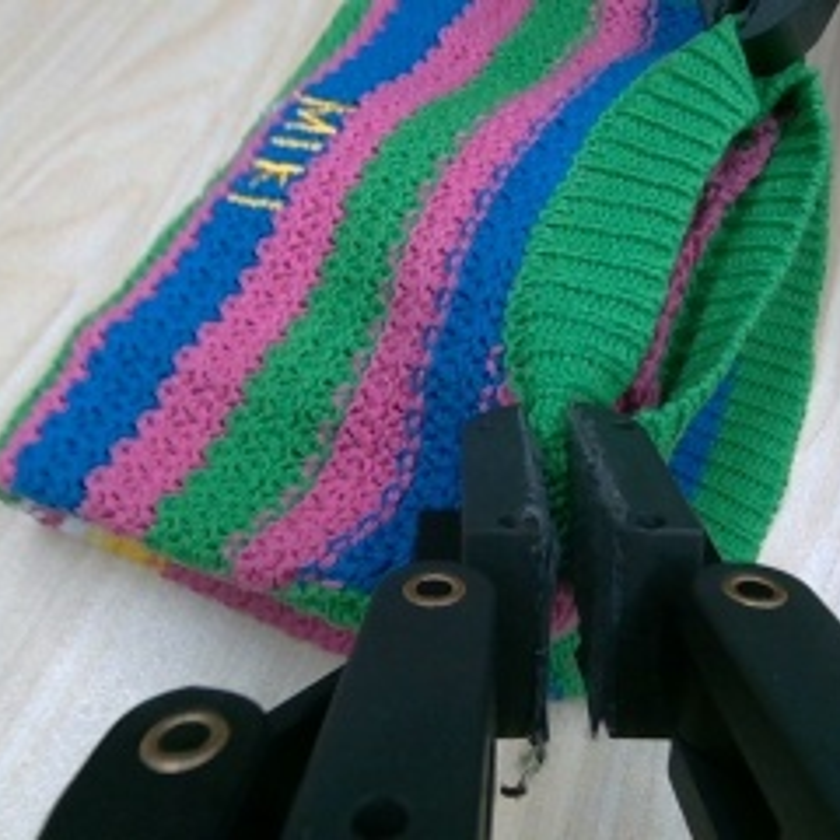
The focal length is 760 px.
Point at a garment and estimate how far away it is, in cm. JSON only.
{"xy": [509, 218], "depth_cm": 11.5}
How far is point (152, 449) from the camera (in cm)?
11.4
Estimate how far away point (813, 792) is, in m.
0.049
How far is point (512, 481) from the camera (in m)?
0.083
